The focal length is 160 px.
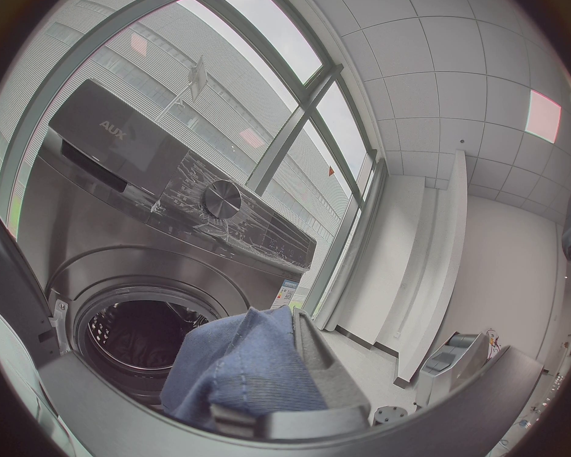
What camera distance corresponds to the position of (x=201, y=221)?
0.705ft

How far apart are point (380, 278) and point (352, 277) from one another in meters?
0.451

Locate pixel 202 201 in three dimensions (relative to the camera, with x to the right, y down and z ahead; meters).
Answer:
(-0.119, -0.039, 0.209)

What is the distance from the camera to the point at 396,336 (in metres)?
1.782

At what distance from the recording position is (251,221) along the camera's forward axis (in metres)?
0.276

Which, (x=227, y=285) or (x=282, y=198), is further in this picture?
(x=282, y=198)

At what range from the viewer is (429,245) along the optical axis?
1.974m

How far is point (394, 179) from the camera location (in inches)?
97.44

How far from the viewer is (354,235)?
85.08 inches

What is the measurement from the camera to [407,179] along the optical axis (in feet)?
7.690

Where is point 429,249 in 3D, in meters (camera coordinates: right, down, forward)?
(2.305, 0.345, 1.957)

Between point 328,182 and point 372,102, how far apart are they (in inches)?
51.54

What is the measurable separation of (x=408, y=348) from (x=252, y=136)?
3280mm

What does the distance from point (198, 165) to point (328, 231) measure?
192.2 centimetres

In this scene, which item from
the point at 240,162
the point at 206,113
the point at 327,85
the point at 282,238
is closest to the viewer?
the point at 282,238

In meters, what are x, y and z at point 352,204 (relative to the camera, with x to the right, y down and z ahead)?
(0.976, -0.347, 2.176)

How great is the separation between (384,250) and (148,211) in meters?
2.670

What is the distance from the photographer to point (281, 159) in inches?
41.87

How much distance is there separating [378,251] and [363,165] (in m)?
1.396

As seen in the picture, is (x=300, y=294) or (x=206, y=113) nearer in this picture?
(x=206, y=113)

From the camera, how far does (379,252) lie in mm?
2217

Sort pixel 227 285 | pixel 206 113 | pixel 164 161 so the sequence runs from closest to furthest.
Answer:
pixel 164 161 < pixel 227 285 < pixel 206 113

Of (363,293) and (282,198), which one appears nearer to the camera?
(282,198)
